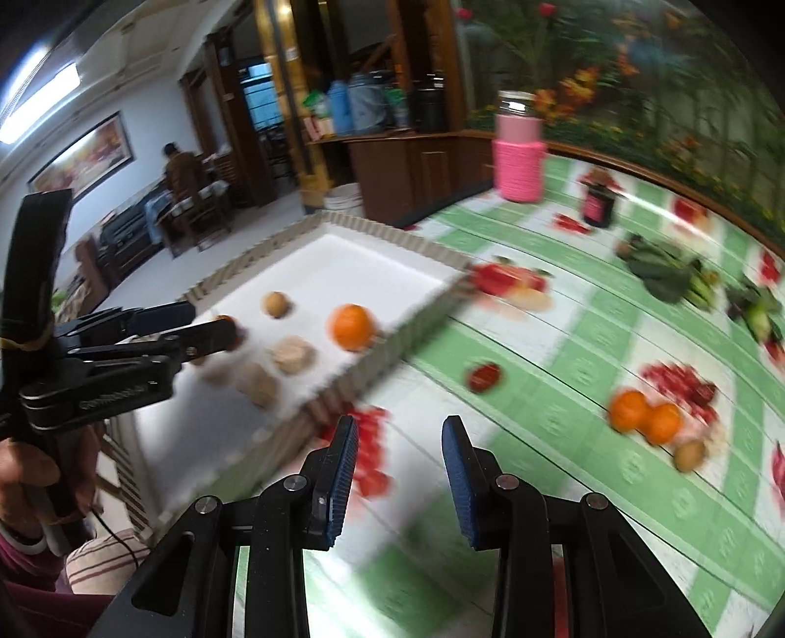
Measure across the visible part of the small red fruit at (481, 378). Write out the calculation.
True size ≈ 2.7 cm
Edges: (466, 386), (501, 368)
Size in pixels = √((501 − 466)² + (386 − 368)²) = 39 px
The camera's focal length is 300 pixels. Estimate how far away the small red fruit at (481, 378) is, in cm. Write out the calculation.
Distance from the camera = focal length × true size ÷ size in pixels = 300 × 2.7 ÷ 39 = 20.8 cm
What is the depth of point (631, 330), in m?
0.217
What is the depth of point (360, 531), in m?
0.152
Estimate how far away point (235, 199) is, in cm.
319.4
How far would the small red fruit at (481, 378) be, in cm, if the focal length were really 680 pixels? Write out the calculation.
Distance from the camera = focal length × true size ÷ size in pixels = 680 × 2.7 ÷ 39 = 47.1 cm
